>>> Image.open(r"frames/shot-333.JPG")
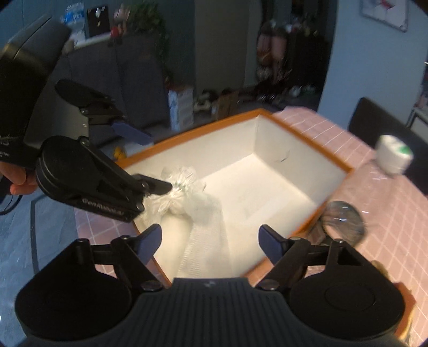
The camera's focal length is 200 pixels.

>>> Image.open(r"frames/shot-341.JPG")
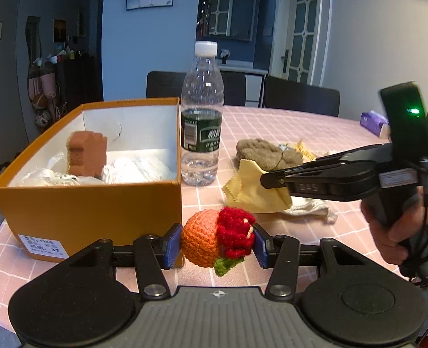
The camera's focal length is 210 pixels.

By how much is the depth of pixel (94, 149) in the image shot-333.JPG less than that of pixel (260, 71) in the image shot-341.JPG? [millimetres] 1944 mm
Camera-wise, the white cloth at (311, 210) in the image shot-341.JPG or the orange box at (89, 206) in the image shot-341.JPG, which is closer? the orange box
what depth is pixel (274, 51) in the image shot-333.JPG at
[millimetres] ~2217 mm
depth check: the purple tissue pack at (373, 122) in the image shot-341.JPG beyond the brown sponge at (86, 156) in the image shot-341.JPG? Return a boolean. true
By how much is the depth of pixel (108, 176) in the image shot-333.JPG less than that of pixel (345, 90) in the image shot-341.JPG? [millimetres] 919 mm
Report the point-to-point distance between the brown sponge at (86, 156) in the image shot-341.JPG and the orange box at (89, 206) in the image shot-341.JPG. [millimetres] ~141 mm
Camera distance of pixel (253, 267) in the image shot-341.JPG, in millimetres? ~230 mm
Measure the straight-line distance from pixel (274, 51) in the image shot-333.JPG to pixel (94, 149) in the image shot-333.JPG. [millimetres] ~2882 mm
